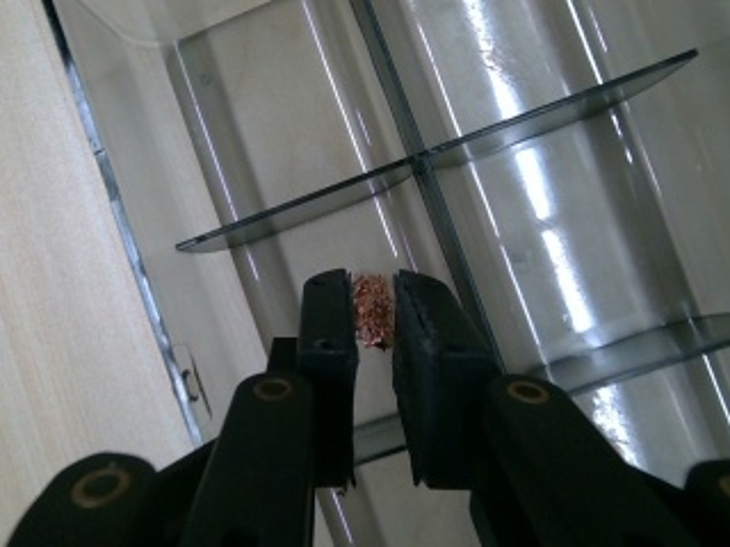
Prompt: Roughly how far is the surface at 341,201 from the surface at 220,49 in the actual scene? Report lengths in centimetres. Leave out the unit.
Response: 5.6

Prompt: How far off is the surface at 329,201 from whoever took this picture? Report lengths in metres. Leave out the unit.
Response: 0.129

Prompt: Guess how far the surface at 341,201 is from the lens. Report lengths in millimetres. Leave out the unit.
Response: 131

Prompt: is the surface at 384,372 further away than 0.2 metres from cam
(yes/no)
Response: No

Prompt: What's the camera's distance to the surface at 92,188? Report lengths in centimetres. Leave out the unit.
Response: 13.7

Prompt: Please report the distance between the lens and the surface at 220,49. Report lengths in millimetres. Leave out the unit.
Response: 135

